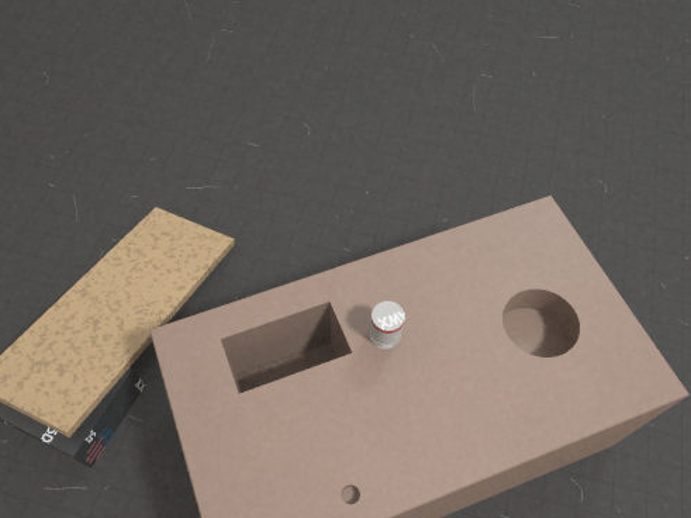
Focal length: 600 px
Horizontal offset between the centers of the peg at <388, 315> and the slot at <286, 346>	0.04 metres
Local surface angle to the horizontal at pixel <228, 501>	0°
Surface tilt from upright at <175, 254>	77°
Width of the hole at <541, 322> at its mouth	0.03 metres
